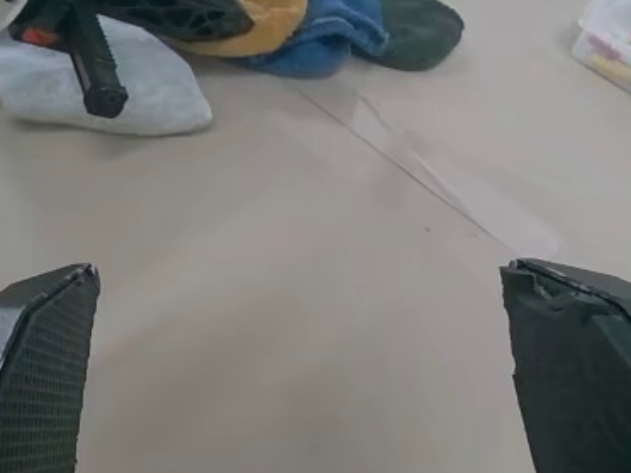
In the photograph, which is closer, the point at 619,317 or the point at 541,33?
the point at 619,317

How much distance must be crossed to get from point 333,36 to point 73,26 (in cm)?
15.0

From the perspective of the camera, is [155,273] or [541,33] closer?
[155,273]

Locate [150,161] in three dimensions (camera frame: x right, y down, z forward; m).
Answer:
(-0.066, -0.030, 0.262)

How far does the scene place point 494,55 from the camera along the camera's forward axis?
433mm

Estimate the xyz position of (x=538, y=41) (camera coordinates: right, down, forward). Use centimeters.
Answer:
(15.0, -13.3, 46.8)

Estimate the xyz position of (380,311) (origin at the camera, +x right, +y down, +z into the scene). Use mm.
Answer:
(23, 27, 252)

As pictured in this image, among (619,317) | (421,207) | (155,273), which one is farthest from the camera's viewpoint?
(421,207)

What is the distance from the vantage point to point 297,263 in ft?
0.83

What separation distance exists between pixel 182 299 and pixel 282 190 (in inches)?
2.95

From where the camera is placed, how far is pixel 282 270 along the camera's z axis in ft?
0.82

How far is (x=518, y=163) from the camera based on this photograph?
0.35 metres

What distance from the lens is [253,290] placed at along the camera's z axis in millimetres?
238

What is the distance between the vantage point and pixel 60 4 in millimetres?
231

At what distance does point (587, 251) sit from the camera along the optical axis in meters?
0.32

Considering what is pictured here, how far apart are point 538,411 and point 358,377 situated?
13.9 cm

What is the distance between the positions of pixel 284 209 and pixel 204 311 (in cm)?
6.4

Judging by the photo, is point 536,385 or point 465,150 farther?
point 465,150

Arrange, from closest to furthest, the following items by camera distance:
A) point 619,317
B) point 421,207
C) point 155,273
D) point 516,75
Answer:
point 619,317 < point 155,273 < point 421,207 < point 516,75

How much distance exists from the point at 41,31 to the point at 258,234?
0.11m

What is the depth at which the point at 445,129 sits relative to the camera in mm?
353

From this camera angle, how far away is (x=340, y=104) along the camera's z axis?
0.34m

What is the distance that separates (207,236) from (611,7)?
0.36 meters
